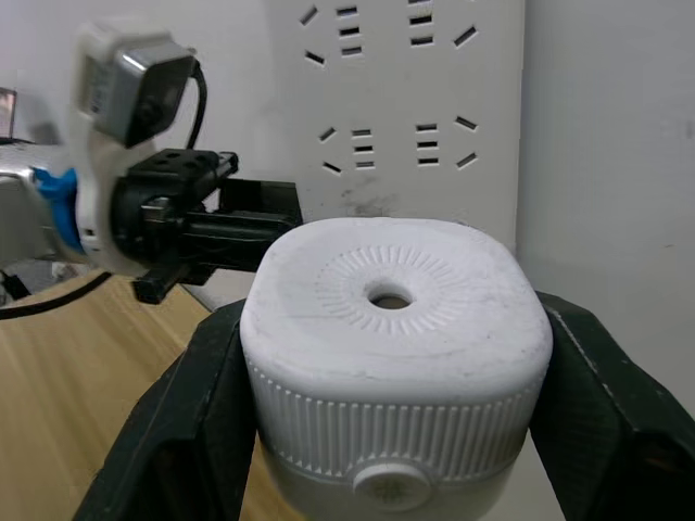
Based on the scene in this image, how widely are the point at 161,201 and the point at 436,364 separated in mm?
147

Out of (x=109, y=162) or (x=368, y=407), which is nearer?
(x=368, y=407)

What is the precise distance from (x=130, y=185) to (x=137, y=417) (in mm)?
144

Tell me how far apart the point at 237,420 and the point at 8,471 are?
414 mm

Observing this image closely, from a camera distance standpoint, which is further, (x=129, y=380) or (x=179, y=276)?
(x=129, y=380)

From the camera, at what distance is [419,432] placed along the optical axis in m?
0.065

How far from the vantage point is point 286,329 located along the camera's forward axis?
7.1 cm

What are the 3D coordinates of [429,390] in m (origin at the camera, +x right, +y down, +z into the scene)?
(0.012, 0.019, 0.062)

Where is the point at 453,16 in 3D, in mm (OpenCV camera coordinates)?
(32, -74, 128)

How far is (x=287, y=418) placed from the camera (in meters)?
0.069

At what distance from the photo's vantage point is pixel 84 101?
5.88 inches

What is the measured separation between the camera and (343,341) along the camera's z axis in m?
0.069

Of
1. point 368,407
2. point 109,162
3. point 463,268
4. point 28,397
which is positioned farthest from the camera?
point 28,397

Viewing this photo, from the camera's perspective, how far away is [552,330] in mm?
75

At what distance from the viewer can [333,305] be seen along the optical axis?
78 mm

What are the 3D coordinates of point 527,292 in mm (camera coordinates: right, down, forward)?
(34, 6, 81)

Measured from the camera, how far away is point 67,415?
0.397m

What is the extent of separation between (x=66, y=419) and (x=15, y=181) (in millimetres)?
300

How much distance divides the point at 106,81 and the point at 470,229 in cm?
13.2

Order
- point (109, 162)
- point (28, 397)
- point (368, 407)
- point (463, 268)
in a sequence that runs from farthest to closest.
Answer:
point (28, 397), point (109, 162), point (463, 268), point (368, 407)

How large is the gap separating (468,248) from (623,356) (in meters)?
0.037

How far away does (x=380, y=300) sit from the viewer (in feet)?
0.296

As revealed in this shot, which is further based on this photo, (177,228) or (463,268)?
(177,228)
